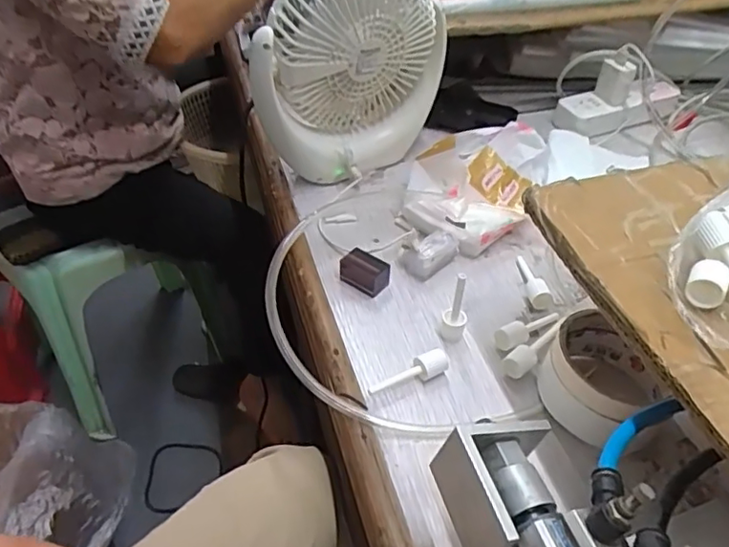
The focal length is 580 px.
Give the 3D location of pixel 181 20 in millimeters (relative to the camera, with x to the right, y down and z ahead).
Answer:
(-222, -306, 697)

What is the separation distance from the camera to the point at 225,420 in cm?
118.9

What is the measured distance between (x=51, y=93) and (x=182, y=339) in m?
0.743

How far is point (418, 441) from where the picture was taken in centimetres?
39.5

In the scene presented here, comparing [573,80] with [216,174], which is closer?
[573,80]

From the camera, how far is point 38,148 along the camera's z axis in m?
0.806

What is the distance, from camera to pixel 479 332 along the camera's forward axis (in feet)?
1.547

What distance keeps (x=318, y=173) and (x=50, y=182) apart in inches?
18.97

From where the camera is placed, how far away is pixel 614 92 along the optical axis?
677 millimetres

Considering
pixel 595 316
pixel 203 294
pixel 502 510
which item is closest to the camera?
pixel 502 510

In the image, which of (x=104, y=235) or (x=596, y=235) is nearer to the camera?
(x=596, y=235)

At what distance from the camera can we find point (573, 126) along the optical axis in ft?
2.202

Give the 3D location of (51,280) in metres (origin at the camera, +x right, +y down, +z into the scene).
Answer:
(-0.532, 0.012, 0.977)

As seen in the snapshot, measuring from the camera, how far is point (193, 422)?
119.2 cm

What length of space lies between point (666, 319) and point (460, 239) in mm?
247

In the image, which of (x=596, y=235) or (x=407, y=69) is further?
(x=407, y=69)

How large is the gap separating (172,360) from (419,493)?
1147mm

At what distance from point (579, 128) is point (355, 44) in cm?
29.9

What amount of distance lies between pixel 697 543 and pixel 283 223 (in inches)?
16.44

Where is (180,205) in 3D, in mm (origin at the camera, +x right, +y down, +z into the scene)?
(-299, -111, 934)

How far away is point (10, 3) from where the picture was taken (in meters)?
0.673

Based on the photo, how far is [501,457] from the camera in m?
0.299

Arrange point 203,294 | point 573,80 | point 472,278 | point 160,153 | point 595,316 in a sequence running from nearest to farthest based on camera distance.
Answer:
point 595,316 → point 472,278 → point 573,80 → point 160,153 → point 203,294
